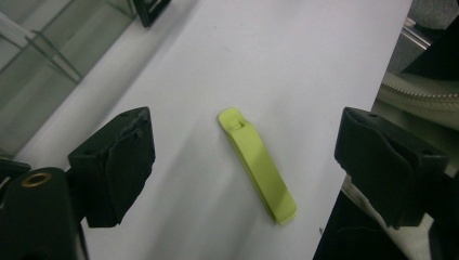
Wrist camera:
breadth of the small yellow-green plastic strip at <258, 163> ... 1.5 cm.
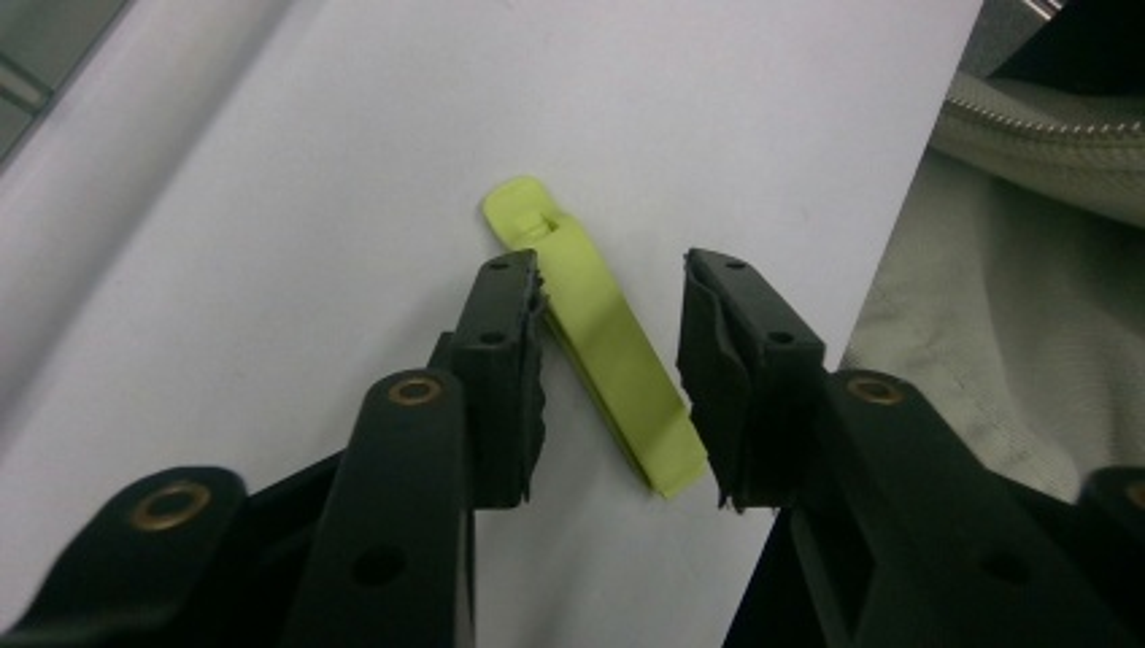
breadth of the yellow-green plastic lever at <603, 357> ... 1.4 cm.
